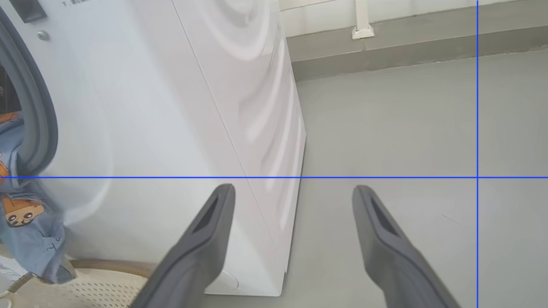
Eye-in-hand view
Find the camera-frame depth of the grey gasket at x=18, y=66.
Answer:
Its depth is about 26.9 cm.
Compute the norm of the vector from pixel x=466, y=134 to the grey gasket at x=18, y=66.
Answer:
76.7 cm
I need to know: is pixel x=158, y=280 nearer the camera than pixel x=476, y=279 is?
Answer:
yes
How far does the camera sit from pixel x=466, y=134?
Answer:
Around 65.6 cm.
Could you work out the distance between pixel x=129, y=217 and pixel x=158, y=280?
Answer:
About 33.2 cm, straight-line.
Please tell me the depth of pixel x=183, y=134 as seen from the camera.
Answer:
About 26.6 cm.
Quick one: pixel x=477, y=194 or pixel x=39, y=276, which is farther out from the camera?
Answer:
I'd go with pixel x=477, y=194.
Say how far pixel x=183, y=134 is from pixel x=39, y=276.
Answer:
Around 29.5 cm, point to point.
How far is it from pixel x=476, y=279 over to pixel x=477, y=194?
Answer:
Estimated: 17.5 cm.
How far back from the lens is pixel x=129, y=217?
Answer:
Approximately 36.3 cm.
